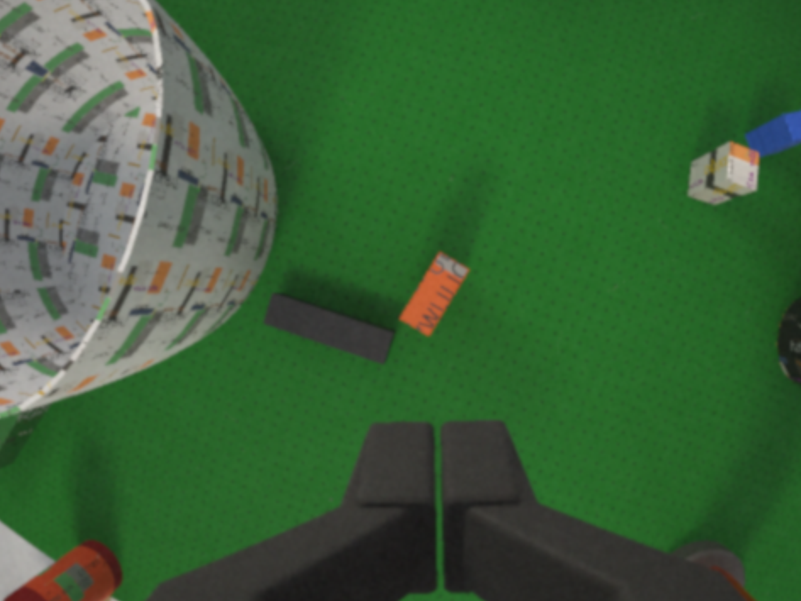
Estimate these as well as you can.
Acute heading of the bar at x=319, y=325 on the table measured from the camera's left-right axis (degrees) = 18°
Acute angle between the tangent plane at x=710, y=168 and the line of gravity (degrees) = 0°
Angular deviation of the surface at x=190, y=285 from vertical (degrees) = 3°
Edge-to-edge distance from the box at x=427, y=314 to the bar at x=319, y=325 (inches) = 0.6 inches
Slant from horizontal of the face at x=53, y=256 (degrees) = 80°
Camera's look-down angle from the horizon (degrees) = 85°
